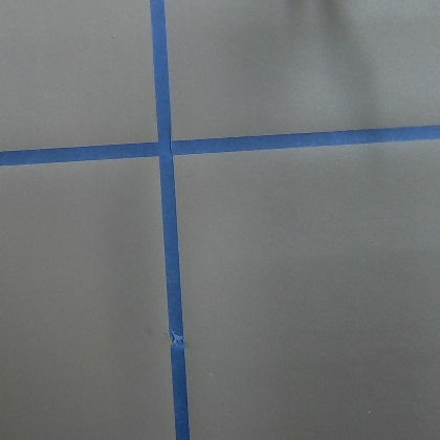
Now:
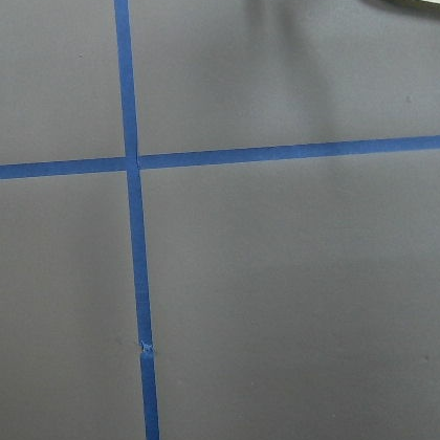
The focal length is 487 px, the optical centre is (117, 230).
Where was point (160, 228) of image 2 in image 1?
[193, 217]
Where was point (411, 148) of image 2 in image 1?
out of view
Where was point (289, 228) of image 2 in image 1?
[327, 218]
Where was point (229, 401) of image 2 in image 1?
[262, 396]
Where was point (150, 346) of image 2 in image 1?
[181, 337]
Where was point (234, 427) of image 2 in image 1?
[266, 422]
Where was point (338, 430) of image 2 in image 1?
[374, 426]
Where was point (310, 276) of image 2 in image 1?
[348, 267]
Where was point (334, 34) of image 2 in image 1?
[378, 15]
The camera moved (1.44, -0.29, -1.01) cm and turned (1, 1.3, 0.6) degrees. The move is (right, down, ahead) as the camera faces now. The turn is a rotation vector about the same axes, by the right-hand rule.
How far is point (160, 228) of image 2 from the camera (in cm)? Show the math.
In image 1: (193, 217)
Lens distortion: small
With the camera's turn undone = (193, 217) rotated by (-1, -1.3, -0.6) degrees = (182, 225)
Shift in x = 182 - 160 = 22 px
Pixels from centre = 182 - 117 = 65 px
Depth = (focal length * move right - pixels from centre * move ahead) / shift = (487 * 1.44 - 65 * (-1.01)) / 22 = (701.28 - (-65.65)) / 22 = 766.93 / 22 = 34.9 cm
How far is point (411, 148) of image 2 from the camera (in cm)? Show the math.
In image 1: out of view, so can't triangulate
Depth: about 35.6 cm
